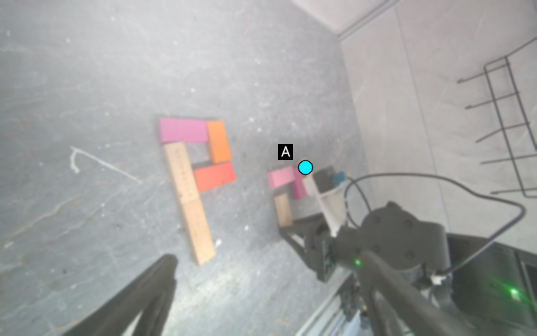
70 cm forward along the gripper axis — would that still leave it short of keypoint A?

no

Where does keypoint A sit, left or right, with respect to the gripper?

right

